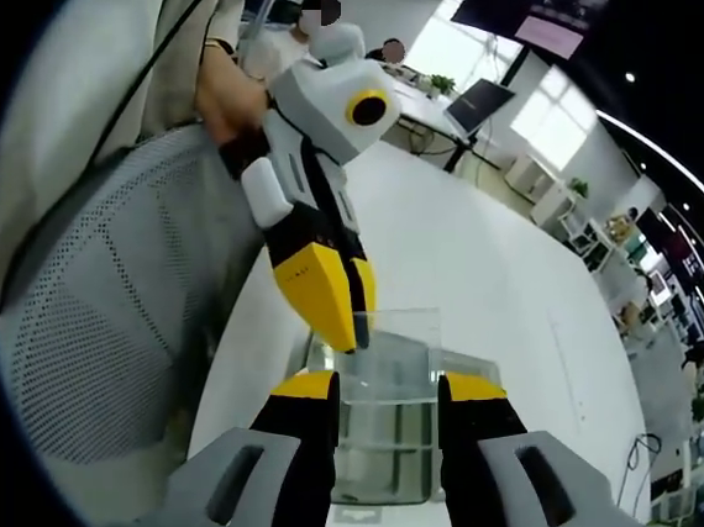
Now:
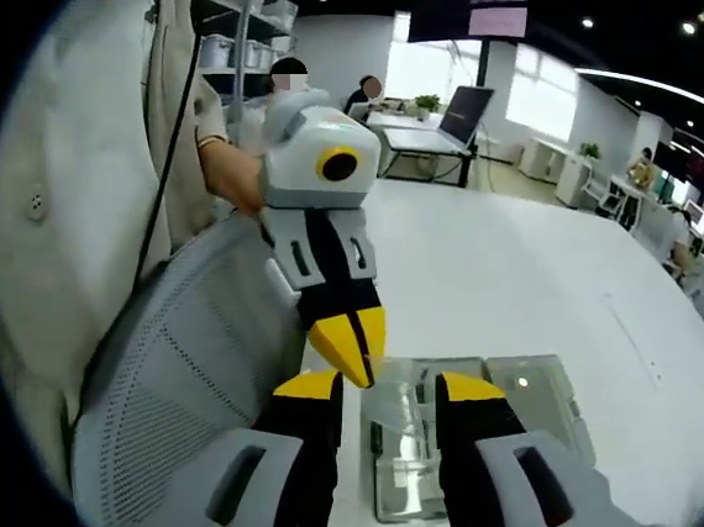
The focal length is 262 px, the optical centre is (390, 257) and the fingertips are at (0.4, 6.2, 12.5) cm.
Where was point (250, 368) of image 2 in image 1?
[185, 293]
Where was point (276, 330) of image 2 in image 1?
[222, 258]
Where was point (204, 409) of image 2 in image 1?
[126, 326]
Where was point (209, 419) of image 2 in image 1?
[130, 338]
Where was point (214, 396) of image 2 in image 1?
[138, 314]
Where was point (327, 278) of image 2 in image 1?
[320, 208]
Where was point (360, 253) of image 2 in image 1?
[344, 205]
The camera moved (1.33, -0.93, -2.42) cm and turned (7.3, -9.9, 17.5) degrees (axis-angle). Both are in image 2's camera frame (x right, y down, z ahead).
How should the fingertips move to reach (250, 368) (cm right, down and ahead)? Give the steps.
Match in image 1: (185, 293)
Lens distortion: too large to triangulate
Estimated depth ≈ 23.5 cm
Right of the camera ≈ -15.1 cm
Down from the camera ≈ 12.0 cm
From the fingertips = (right, down, depth) − fingertips = (-15.1, 12.0, 23.5) − (0.4, 6.2, 12.5) = (-15.5, 5.8, 11.0) cm
If I closed now, would that point be between the fingertips? no
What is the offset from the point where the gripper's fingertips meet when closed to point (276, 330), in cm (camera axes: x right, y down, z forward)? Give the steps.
Match in image 1: (222, 258)
Lens distortion: too large to triangulate
Estimated depth ≈ 28.9 cm
Right of the camera ≈ -13.9 cm
Down from the camera ≈ 8.8 cm
From the fingertips = (right, down, depth) − fingertips = (-13.9, 8.8, 28.9) − (0.4, 6.2, 12.5) = (-14.3, 2.6, 16.4) cm
If I closed now, would that point be between the fingertips? no
